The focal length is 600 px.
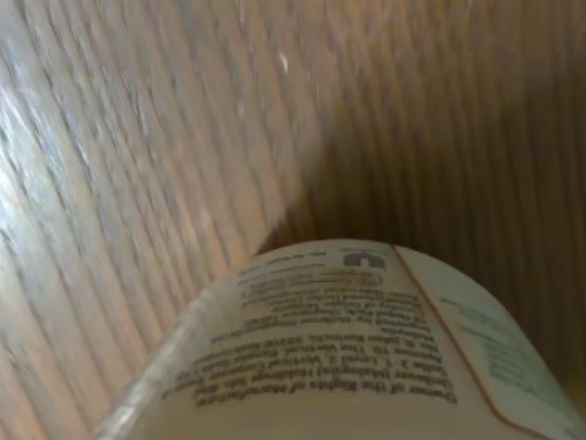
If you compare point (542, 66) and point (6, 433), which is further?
point (6, 433)

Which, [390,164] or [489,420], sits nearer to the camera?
[489,420]

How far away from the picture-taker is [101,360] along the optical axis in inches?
4.89

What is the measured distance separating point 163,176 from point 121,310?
1.15 inches

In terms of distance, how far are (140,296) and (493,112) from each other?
77 mm

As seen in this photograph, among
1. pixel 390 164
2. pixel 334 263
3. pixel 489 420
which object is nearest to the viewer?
pixel 489 420

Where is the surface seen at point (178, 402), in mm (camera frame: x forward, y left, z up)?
(64, 12, -20)

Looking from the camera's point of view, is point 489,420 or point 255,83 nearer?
point 489,420

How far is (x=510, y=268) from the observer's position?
0.398 feet

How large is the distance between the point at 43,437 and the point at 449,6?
12.1cm

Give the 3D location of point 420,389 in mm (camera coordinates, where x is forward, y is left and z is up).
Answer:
(61, -14, -18)

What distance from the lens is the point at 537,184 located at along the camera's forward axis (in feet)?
0.380

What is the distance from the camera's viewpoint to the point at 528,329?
0.415 ft

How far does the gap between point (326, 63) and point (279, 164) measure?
0.020 m

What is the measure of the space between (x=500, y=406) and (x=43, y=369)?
9.7 centimetres

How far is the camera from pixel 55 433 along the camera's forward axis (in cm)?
13.0

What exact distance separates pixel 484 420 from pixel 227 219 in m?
0.068

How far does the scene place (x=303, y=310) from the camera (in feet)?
0.252

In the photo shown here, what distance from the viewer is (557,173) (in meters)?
0.115

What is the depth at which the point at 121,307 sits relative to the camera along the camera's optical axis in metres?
0.121

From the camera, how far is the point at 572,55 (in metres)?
0.108

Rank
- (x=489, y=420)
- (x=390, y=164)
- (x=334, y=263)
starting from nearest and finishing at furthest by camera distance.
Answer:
(x=489, y=420), (x=334, y=263), (x=390, y=164)

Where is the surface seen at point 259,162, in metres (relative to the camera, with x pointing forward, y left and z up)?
(0.112, 0.006, 0.011)
